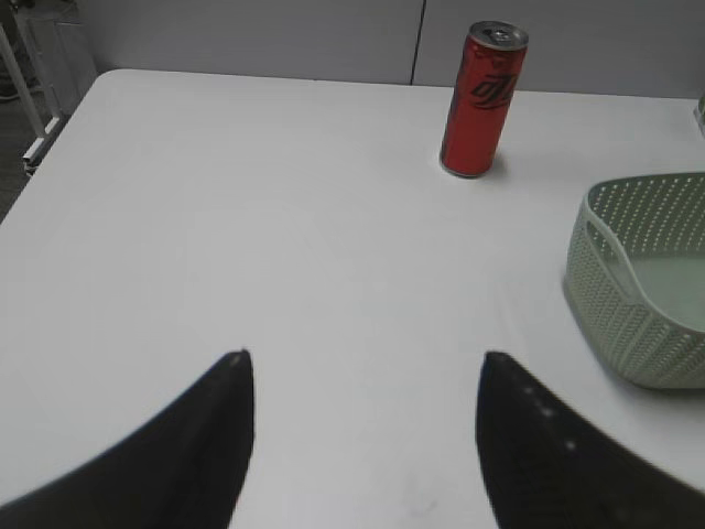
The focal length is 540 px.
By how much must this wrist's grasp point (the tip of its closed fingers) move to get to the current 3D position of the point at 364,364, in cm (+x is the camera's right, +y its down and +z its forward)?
(0.7, 5.8, 29.5)

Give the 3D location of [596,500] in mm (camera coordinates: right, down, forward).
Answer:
(30, 31, 67)

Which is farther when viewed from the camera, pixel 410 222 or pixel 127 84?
pixel 127 84

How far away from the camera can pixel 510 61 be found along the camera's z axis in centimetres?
51.2

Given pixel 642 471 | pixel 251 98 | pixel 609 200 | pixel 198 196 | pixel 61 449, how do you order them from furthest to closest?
pixel 251 98, pixel 198 196, pixel 609 200, pixel 61 449, pixel 642 471

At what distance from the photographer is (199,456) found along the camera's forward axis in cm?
8.5

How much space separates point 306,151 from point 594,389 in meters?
0.372

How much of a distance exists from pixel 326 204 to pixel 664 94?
0.526m

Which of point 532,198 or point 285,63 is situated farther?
point 285,63

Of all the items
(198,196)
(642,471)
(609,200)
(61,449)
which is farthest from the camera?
(198,196)

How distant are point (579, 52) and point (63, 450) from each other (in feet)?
2.345

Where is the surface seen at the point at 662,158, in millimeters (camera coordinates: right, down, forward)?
(351, -100, 619)

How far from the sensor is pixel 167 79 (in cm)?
70.2

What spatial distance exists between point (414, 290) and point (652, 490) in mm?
398

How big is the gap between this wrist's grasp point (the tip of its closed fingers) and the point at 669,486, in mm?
63

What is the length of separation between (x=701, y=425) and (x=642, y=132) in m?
0.390

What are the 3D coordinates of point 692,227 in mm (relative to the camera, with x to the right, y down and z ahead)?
(307, -17, 494)

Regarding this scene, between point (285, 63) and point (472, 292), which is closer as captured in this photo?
point (472, 292)

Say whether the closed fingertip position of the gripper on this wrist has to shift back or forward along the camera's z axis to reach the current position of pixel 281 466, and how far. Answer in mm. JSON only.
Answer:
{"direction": "forward", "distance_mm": 239}

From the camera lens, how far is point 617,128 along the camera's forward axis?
663mm

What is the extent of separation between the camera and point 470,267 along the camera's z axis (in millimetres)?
488

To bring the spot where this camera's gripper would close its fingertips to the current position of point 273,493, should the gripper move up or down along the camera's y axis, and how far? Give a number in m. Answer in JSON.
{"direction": "down", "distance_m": 0.125}

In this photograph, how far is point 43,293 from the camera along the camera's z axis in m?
0.454

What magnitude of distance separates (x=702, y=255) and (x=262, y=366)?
0.409m

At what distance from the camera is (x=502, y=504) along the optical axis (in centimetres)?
10.2

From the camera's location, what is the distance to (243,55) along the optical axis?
2.323 ft

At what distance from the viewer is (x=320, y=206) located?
54.2cm
